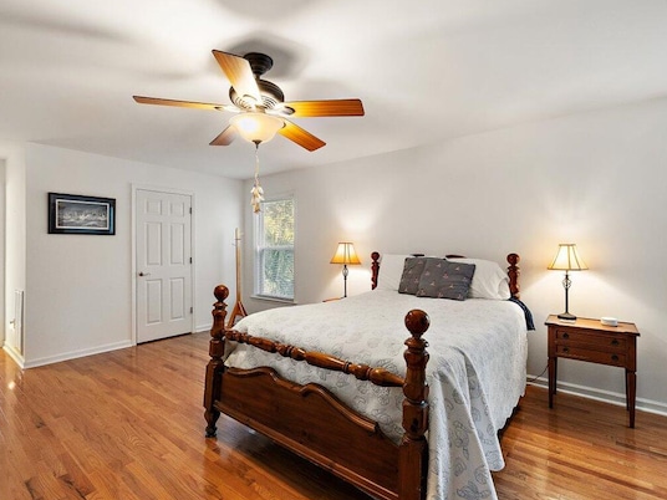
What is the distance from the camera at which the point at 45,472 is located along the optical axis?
72.2 inches

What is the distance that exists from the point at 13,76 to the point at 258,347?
2.35 meters

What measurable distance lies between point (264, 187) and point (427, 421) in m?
4.49

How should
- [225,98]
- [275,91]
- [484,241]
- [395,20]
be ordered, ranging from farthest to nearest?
[484,241]
[225,98]
[275,91]
[395,20]

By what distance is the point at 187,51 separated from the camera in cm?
195

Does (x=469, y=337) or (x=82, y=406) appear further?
(x=82, y=406)

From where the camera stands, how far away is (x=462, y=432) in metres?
1.39

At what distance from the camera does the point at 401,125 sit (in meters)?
3.13

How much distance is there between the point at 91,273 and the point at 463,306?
3.98 metres

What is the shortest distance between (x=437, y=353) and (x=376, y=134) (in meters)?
2.46

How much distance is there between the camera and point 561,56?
204 cm

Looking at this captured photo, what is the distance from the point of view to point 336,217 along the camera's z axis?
175 inches

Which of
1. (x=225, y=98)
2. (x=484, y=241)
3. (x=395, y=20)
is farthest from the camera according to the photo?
(x=484, y=241)

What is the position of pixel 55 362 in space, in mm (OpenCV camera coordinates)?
(-2943, 1192, 3600)

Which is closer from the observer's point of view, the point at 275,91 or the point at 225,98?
the point at 275,91

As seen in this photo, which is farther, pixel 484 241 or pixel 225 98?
pixel 484 241

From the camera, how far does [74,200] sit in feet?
12.5

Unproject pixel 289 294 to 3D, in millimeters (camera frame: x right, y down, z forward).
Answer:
(-647, 645, 5018)

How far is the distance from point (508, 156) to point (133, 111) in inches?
128

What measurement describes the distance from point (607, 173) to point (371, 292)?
7.02ft

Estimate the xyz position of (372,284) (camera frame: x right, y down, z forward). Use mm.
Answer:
(439, 389, 3918)

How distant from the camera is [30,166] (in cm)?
353

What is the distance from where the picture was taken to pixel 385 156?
4.01 metres
